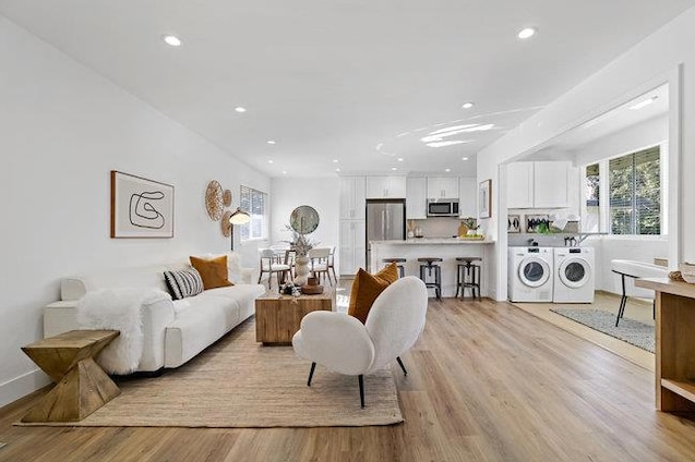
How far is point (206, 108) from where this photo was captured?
4.01 meters

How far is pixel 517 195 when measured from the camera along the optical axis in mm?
6206

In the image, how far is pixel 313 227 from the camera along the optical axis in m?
9.06

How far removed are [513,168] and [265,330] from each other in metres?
5.08

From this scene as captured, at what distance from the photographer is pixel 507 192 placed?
238 inches

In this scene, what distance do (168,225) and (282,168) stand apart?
3888 millimetres

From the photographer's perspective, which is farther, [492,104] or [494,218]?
[494,218]

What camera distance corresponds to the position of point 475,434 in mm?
1948

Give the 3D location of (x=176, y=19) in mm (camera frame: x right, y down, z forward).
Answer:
(-1135, -1407, 2330)

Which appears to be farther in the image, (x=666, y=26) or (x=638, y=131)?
(x=638, y=131)

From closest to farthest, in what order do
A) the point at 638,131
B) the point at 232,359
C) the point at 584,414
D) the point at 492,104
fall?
the point at 584,414, the point at 232,359, the point at 492,104, the point at 638,131

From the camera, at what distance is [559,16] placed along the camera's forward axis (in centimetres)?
235

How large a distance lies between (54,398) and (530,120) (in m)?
5.28

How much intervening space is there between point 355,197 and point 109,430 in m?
7.03

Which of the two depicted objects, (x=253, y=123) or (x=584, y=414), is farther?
(x=253, y=123)

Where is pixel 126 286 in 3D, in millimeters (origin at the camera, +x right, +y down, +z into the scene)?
(-1952, 485, 3099)

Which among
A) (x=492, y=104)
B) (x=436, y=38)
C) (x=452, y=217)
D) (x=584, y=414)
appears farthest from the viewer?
(x=452, y=217)

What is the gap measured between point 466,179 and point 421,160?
7.62ft

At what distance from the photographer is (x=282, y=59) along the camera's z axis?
2901 millimetres

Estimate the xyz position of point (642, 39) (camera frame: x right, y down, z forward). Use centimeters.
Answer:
(222, -144, 264)

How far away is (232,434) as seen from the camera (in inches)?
77.9

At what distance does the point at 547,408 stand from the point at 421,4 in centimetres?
267

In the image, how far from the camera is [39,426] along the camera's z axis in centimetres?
207
